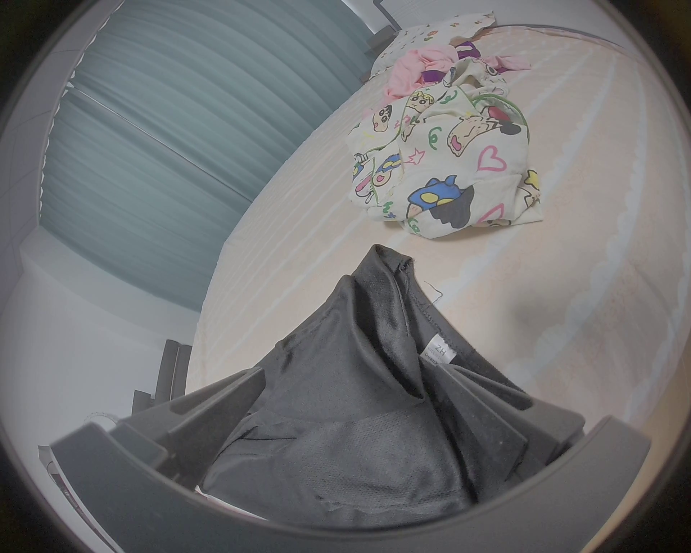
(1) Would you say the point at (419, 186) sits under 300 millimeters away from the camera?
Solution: Yes
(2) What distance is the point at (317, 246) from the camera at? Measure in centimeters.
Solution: ~28.1 centimeters
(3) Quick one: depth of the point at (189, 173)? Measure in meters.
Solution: ~1.086 meters
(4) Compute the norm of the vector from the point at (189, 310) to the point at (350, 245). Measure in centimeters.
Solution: ~277.3 centimeters
